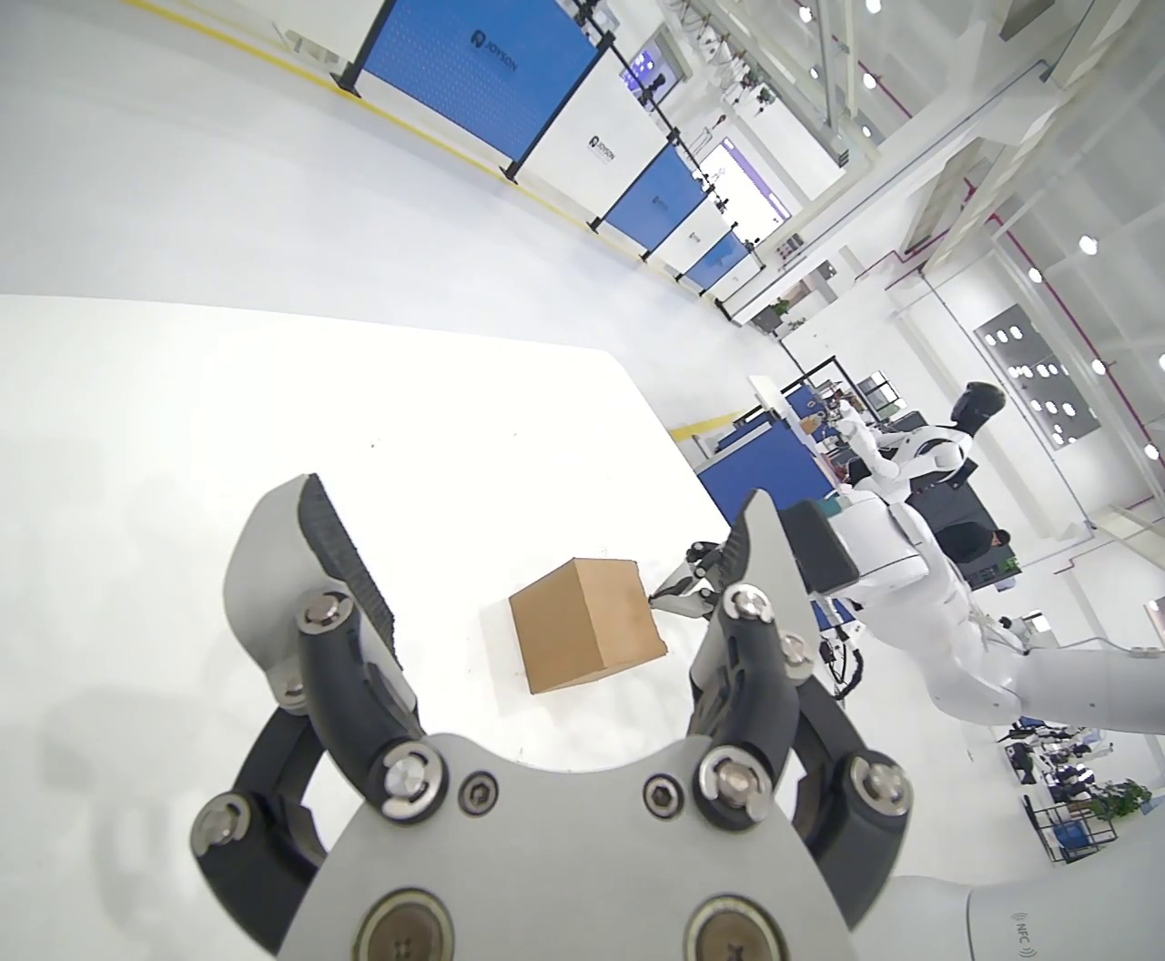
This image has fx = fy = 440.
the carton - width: 10.9cm
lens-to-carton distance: 31.4cm
